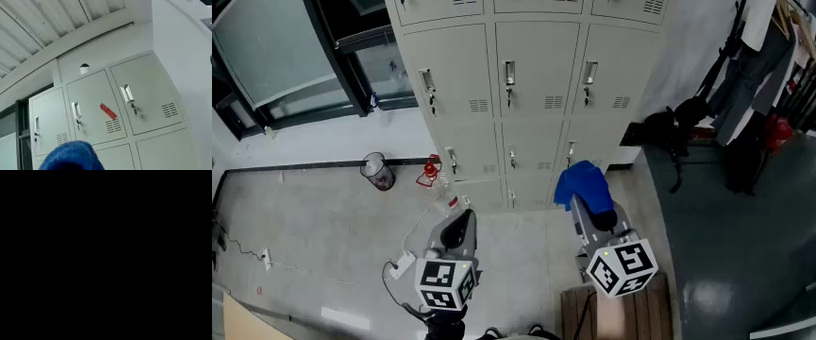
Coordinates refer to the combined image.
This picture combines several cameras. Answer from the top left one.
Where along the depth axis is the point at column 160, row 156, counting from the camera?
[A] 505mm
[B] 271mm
A

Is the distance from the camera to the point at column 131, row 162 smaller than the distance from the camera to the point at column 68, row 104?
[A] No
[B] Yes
B

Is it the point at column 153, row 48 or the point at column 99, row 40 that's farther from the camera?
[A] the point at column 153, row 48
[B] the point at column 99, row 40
B

